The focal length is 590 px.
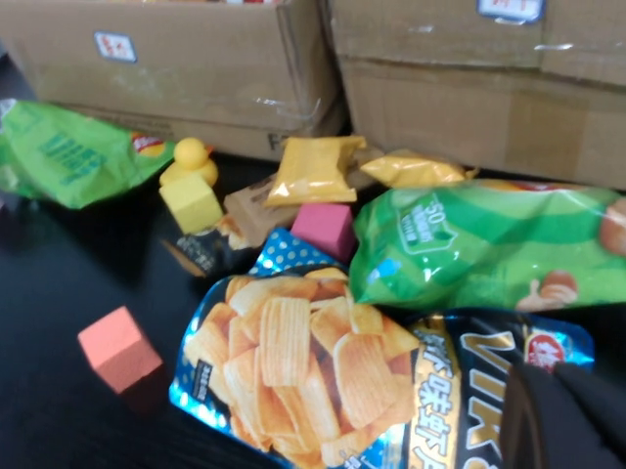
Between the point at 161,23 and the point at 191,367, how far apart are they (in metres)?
0.264

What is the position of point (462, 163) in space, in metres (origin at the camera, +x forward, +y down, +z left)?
(0.490, -0.069, -0.125)

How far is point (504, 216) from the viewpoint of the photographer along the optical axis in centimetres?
34.9

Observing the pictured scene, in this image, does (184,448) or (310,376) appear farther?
(184,448)

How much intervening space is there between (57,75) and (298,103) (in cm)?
24.5

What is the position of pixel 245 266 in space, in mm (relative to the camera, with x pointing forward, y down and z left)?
(460, 15, 51)

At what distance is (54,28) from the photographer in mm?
506

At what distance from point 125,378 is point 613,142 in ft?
1.229

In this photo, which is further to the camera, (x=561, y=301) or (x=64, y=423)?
(x=64, y=423)

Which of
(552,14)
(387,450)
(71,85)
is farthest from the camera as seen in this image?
(71,85)

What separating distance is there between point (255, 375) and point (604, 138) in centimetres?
28.8

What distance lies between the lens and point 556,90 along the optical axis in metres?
0.399

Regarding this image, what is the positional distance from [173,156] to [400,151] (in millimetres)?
217

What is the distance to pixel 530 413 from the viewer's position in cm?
10.0

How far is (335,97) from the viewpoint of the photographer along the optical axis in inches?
20.03

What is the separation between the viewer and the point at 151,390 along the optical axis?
1.349 ft

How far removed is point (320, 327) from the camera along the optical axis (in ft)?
1.156

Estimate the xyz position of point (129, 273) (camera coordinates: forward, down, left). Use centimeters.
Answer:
(48.6, 2.1, 14.8)

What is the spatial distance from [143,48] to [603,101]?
0.347m

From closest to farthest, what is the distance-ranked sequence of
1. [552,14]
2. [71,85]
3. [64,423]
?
[552,14]
[64,423]
[71,85]

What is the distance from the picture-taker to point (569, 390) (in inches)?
3.99

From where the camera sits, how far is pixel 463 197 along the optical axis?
0.366m
